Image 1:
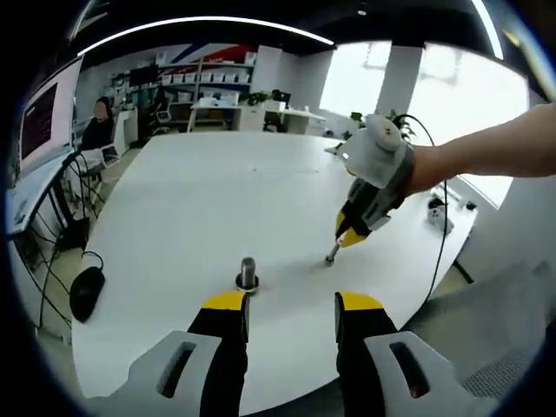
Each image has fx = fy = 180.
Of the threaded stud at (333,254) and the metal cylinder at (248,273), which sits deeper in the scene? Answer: The threaded stud.
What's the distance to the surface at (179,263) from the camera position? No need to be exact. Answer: 269 mm.
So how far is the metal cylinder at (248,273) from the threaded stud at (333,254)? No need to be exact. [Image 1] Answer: 168 mm.
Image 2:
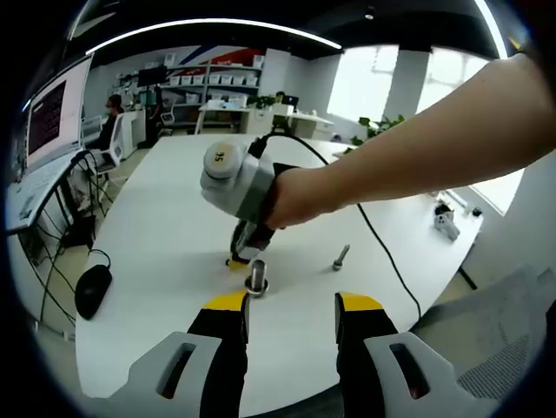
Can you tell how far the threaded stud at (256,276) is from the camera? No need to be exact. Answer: 237 mm.
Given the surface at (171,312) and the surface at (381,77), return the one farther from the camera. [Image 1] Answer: The surface at (381,77).
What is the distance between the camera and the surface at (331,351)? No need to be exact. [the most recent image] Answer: 203 mm.
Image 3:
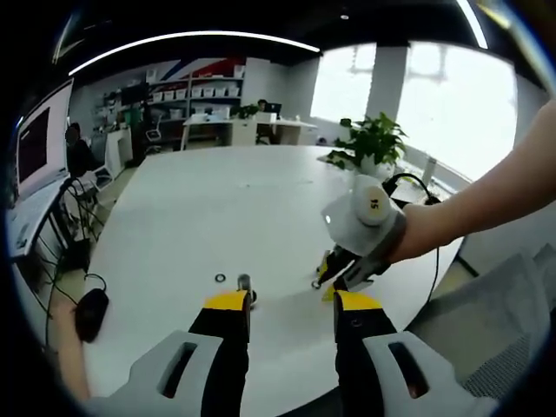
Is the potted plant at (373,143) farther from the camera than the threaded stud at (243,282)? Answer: Yes.
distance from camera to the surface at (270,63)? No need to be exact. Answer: 4191 mm.
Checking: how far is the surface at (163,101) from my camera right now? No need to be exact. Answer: 3534 mm.
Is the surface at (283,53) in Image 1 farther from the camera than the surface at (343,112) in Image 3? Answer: Yes.
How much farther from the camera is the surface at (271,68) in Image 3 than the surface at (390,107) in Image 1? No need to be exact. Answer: 2001 mm.
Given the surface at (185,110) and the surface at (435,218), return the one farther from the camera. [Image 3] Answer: The surface at (185,110).
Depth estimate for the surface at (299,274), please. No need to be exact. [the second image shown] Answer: 313 mm.
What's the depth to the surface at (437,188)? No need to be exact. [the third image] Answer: 1070 mm.
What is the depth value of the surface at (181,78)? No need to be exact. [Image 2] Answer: 3429 mm.
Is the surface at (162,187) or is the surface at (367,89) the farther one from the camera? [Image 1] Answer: The surface at (367,89).
